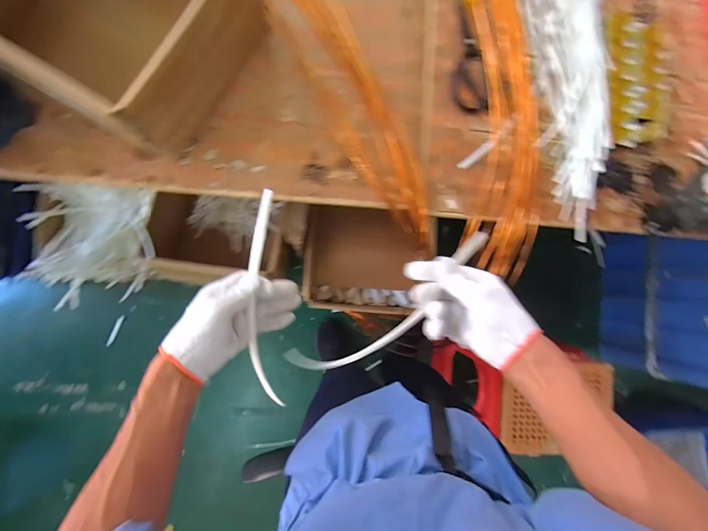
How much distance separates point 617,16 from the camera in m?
0.696

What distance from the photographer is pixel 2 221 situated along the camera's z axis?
0.981 meters

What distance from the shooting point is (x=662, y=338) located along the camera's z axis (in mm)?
1327

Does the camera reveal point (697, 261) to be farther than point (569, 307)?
No

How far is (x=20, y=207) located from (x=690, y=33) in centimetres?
183.8

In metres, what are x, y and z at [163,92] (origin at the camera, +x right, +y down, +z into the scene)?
(-0.247, -0.223, 0.438)

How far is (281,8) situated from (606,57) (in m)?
0.653

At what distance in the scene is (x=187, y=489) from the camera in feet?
4.177

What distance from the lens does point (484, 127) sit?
64.8cm

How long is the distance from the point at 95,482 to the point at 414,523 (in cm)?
29.2

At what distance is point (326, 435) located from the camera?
1.425 ft

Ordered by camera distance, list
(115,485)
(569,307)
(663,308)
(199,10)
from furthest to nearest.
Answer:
1. (569,307)
2. (663,308)
3. (199,10)
4. (115,485)

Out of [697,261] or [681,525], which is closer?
[681,525]

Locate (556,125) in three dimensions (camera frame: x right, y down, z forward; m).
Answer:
(0.402, -0.278, 0.670)

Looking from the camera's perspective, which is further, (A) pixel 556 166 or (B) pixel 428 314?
(A) pixel 556 166

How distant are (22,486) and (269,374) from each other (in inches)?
42.40

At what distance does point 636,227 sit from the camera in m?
0.722

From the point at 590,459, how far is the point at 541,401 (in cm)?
6.1

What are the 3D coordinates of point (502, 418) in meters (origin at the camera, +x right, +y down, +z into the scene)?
(0.408, 0.421, 0.927)

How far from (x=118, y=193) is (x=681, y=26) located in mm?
1499

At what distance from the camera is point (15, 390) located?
116.0cm

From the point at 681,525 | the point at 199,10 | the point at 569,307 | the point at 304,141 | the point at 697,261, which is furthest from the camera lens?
the point at 569,307

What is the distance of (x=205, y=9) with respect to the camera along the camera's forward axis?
0.426m
